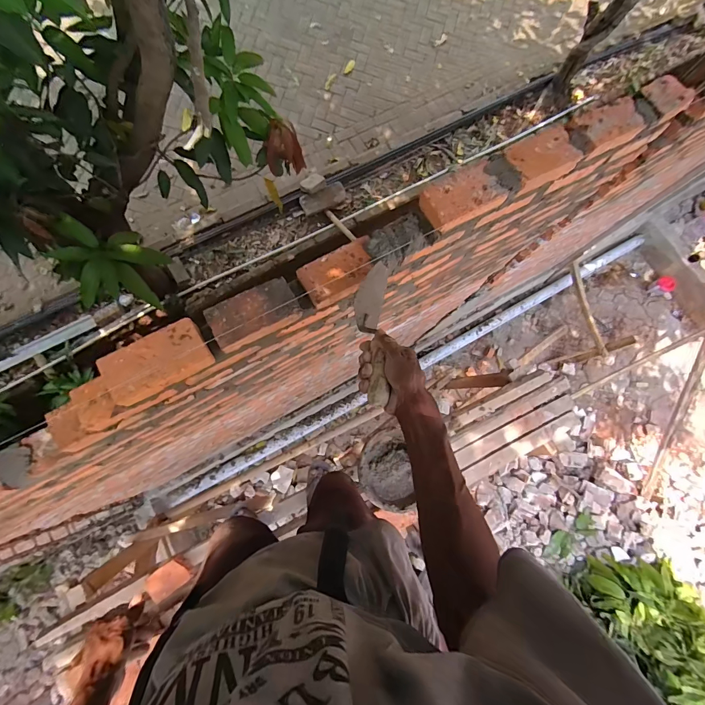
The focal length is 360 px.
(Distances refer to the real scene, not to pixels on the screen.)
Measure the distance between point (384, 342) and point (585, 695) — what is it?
1.285ft

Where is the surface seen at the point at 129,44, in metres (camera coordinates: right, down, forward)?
(-0.896, -1.239, 1.458)

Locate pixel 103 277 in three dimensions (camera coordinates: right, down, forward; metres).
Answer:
(-0.991, -0.300, 1.443)

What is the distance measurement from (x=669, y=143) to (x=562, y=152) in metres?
0.60

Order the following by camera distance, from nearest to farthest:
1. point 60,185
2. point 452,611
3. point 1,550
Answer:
point 452,611 < point 1,550 < point 60,185

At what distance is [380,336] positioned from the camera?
0.54m

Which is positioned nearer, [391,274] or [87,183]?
[391,274]

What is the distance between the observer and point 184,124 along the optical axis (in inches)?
56.57

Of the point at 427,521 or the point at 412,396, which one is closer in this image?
the point at 427,521

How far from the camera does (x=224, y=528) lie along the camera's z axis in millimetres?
762

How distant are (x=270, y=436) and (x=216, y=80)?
1.96m

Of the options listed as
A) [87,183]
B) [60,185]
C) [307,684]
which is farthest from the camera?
[87,183]

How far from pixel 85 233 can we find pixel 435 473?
62.86 inches

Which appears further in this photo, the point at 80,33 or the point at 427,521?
the point at 80,33

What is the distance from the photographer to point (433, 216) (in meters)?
0.66

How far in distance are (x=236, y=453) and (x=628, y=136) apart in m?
2.43

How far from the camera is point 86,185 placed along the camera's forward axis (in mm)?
1729

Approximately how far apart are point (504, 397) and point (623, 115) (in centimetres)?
93.7

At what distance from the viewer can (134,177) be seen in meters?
1.48

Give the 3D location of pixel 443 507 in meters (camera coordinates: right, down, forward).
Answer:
(0.106, 0.181, 0.423)

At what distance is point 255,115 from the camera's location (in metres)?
1.39

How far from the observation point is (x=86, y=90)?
139.6 cm

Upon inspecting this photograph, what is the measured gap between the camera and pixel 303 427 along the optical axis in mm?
2546
